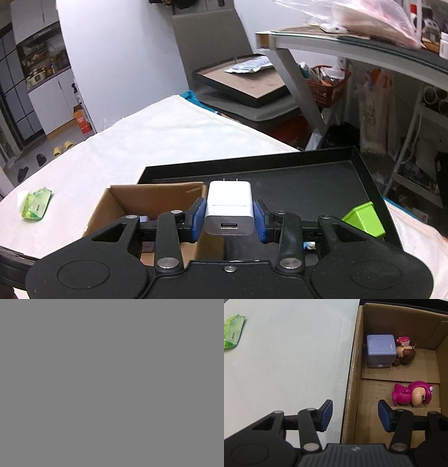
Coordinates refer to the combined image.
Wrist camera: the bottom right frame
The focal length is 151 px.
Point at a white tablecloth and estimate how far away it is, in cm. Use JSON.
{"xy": [286, 333], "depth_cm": 30.2}
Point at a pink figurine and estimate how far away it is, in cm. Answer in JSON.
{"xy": [414, 394], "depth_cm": 20.6}
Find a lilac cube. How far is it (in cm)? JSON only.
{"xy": [380, 350], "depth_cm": 21.4}
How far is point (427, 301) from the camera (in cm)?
29.3
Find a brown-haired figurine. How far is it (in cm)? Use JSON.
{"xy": [405, 351], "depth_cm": 22.3}
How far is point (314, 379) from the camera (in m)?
0.254
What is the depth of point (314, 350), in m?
0.279
